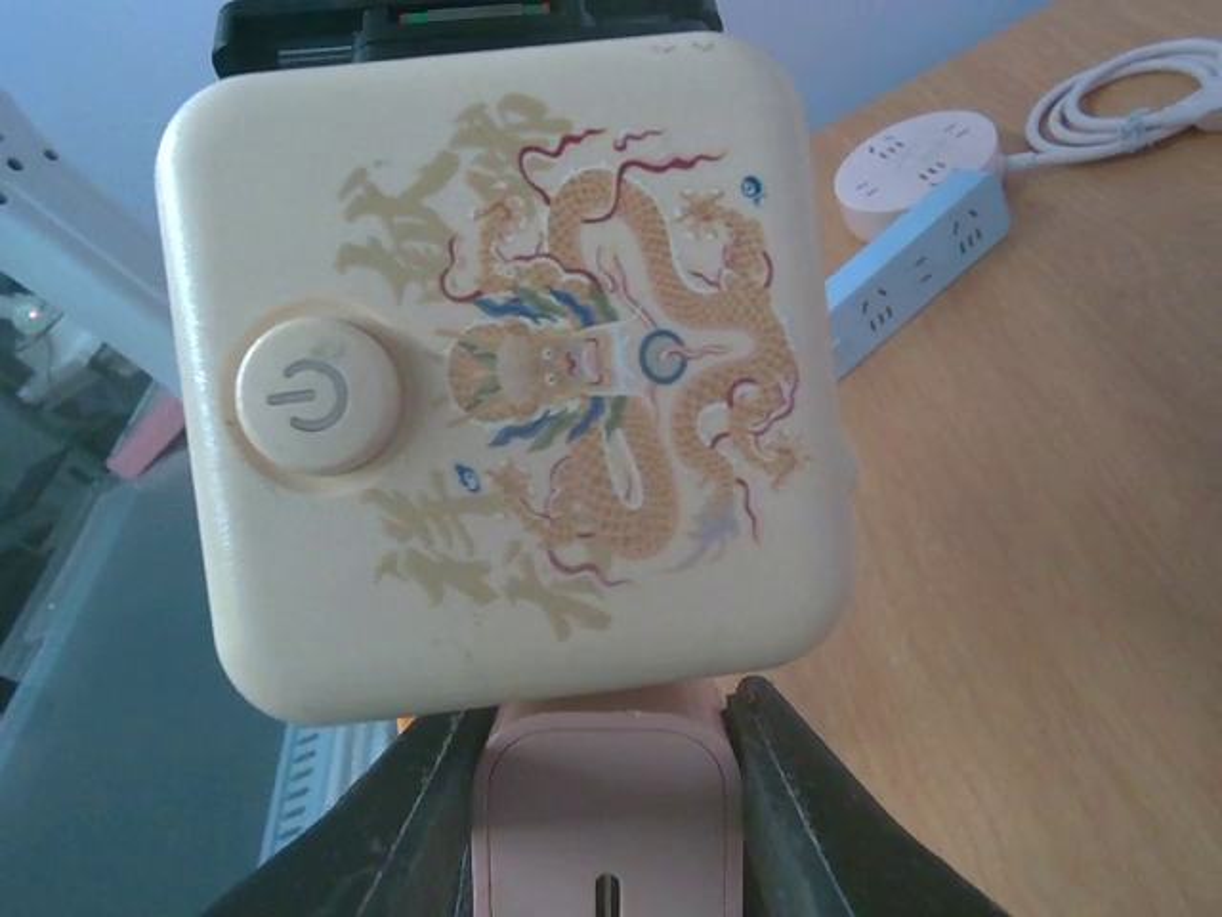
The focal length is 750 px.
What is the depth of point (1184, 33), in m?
0.471
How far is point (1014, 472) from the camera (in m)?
0.345
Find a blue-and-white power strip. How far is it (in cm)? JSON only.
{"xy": [917, 276], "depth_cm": 42.4}
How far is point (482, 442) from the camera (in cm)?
6.2
